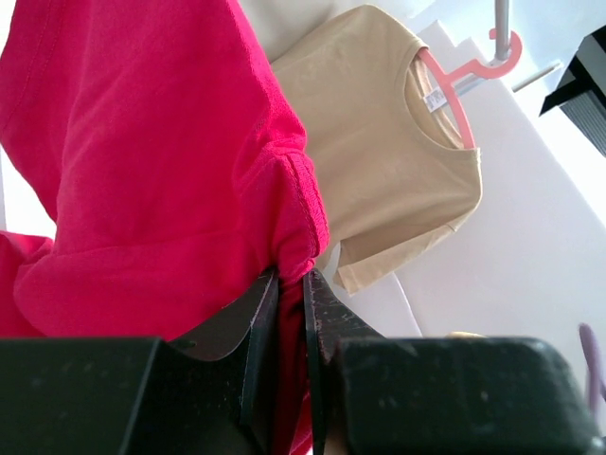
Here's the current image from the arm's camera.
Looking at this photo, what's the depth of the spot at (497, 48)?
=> 56.9 cm.
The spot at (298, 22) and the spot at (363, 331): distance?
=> 72.2 cm.
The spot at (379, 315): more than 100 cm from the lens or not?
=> No.
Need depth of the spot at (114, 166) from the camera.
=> 15.3 cm.
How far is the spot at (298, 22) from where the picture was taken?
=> 67.6 cm.
